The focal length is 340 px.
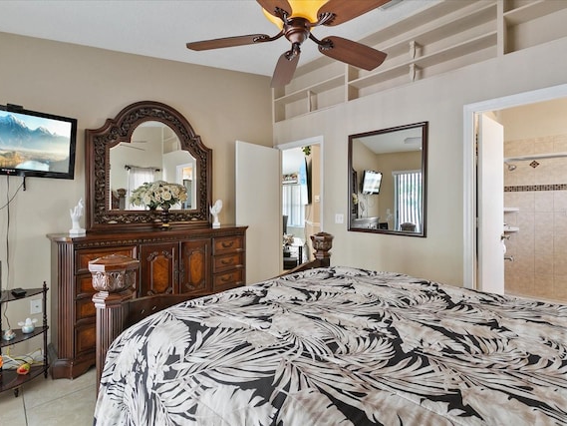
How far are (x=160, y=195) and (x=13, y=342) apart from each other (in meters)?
1.57

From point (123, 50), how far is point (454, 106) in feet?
9.88

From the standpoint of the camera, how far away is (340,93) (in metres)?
3.81

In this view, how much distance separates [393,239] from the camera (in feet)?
10.5

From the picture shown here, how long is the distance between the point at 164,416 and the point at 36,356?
2.72 meters

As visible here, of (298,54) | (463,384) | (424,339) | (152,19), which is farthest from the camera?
(152,19)

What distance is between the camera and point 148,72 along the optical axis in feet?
11.1

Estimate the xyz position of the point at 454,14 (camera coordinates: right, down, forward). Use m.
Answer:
(1.41, -1.63, 2.79)

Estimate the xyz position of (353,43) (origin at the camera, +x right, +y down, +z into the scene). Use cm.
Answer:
(41, -99, 198)

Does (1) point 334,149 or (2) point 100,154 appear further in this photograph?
(1) point 334,149

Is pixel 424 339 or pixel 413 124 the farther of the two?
pixel 413 124

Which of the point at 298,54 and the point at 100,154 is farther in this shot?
the point at 100,154

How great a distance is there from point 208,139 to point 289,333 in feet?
10.3

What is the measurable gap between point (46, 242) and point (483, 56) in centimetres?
394

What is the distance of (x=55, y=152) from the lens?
2.82 m

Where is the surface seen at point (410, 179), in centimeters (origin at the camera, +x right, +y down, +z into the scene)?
(115, -31, 308)

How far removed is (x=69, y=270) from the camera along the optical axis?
2.48 metres

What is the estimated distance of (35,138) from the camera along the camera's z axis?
2.72 m

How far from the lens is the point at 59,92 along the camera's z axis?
2904 millimetres

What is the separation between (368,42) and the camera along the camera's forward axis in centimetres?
327

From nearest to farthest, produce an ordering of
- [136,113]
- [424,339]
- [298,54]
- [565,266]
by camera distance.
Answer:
[424,339] < [298,54] < [136,113] < [565,266]

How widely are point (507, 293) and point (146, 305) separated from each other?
4.43 metres

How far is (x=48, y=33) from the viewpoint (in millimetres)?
2765
